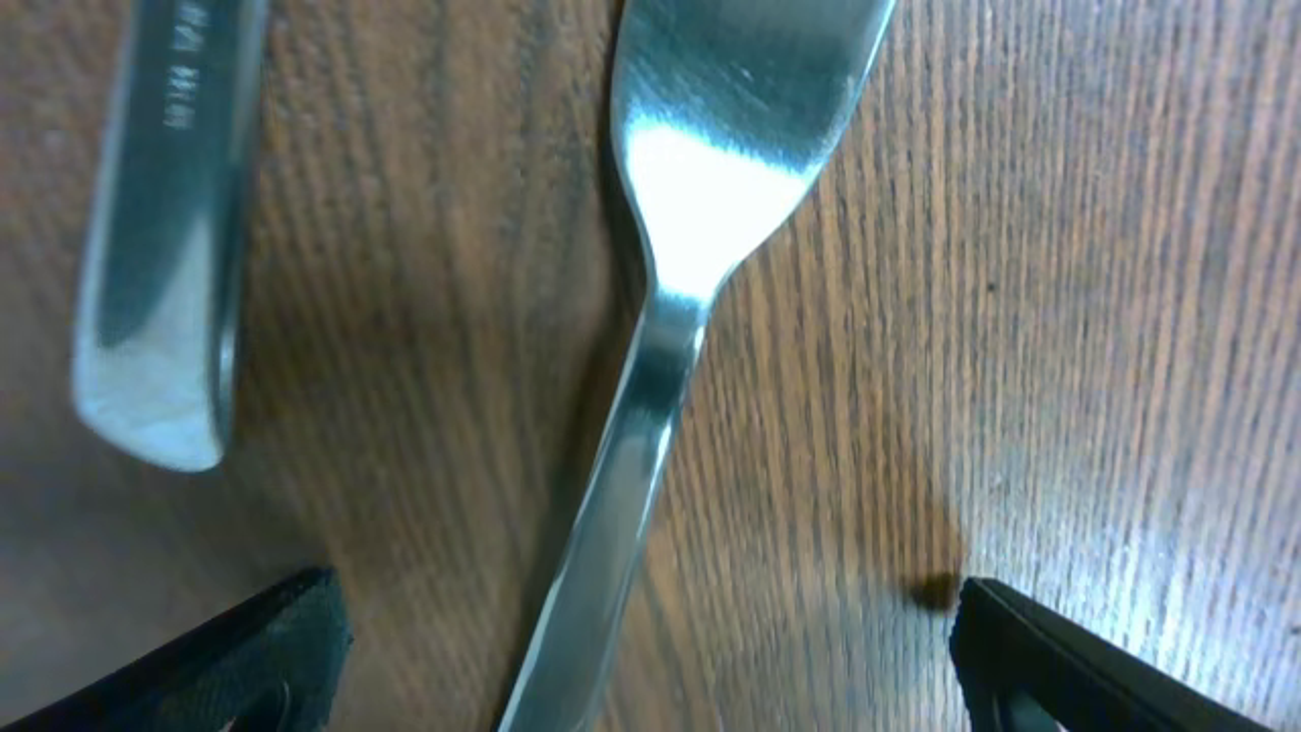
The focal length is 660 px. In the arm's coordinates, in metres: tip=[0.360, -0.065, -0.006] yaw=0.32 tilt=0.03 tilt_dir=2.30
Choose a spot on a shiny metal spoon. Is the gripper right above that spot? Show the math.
Shiny metal spoon: at (738, 70)
Where the gripper would land: (643, 589)
Gap right in the picture ≈ 0.010 m
Gap up in the picture ≈ 0.071 m
Picture right, in the arm's axes = (cos(yaw), sin(yaw)) = (cos(0.32), sin(0.32)) = (0.949, 0.315)
Picture up, in the arm's axes = (-sin(yaw), cos(yaw)) = (-0.315, 0.949)
Move = gap right * picture right + gap up * picture up = 0.010 * (0.949, 0.315) + 0.071 * (-0.315, 0.949) = (-0.013, 0.071) m
Target = tip + move = (0.360, -0.065) + (-0.013, 0.071) = (0.347, 0.006) m
Length of the move = sqrt((-0.013)^2 + 0.071^2) = 0.072 m
Lined up (within 0.02 m)? 0.072 >= 0.02, so no
